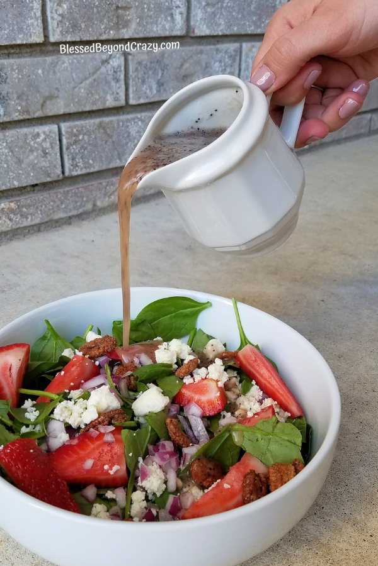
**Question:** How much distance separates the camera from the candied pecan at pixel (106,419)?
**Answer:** It's roughly 408 millimeters from the lens.

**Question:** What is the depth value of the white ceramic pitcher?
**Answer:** Its depth is about 395 millimeters.

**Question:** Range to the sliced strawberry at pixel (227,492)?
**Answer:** Roughly 368 millimeters from the viewpoint.

